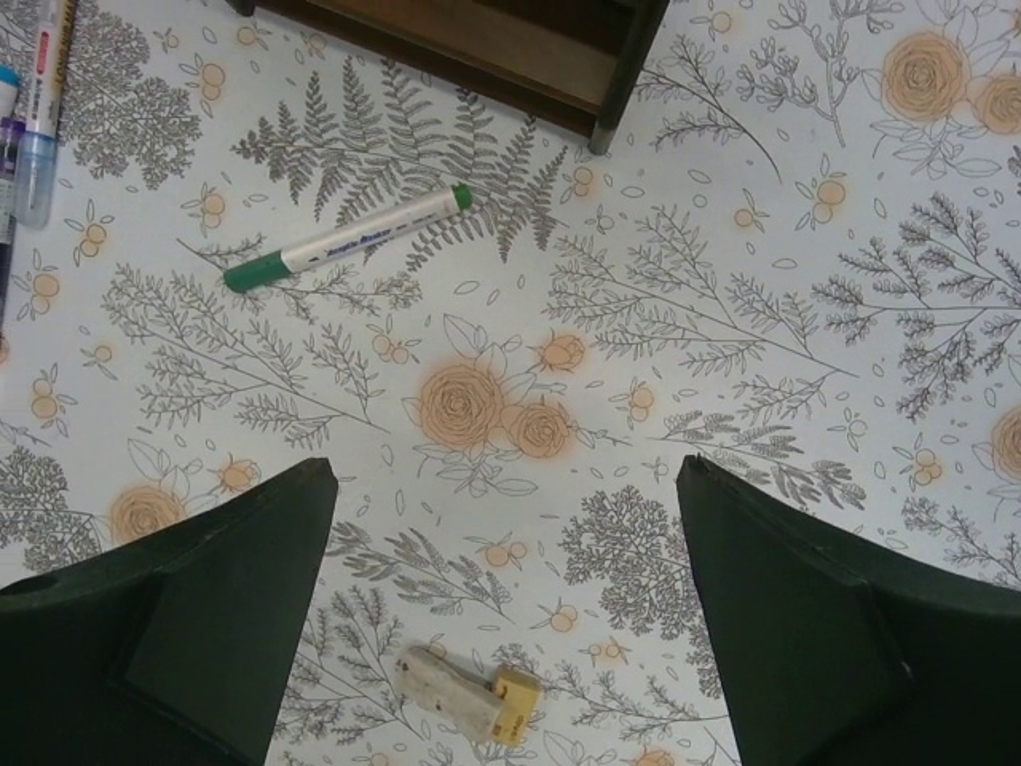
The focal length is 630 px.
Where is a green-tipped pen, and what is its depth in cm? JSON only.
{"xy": [343, 240], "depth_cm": 29.1}
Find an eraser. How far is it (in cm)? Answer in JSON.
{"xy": [471, 694], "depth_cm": 30.1}
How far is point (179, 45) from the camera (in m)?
0.293
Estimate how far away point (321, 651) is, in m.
0.323
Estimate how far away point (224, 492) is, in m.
0.315
